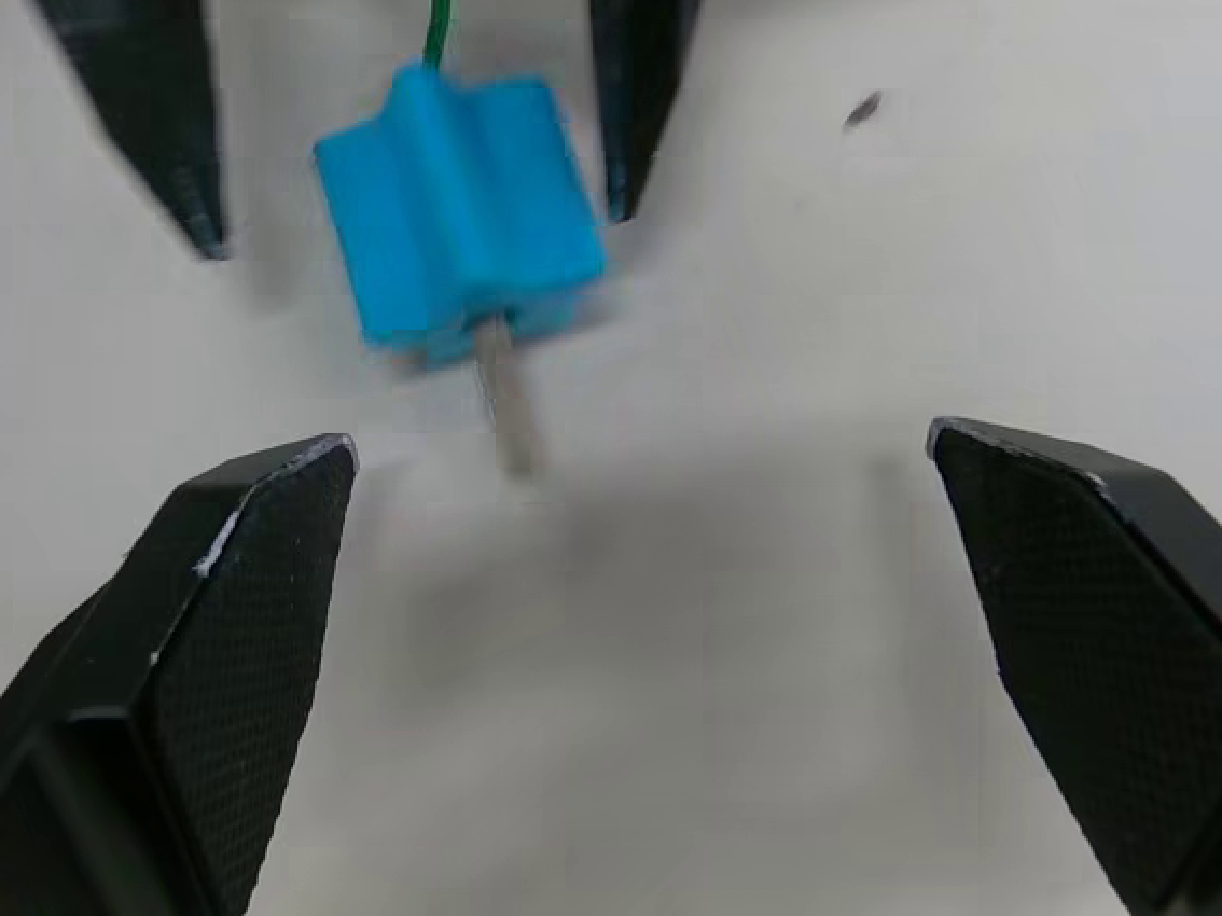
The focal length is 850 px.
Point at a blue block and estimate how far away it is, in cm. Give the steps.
Pixel: (462, 214)
Edges: (419, 64), (489, 313)
Size in pixels = √((489 − 419)² + (313 − 64)²) = 259 px
Actual size ≈ 3.2 cm
Distance = focal length × actual size ÷ size in pixels = 850 × 3.2 ÷ 259 = 10.5 cm
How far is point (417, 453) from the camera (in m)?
0.118
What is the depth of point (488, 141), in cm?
11.0
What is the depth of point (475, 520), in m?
0.115
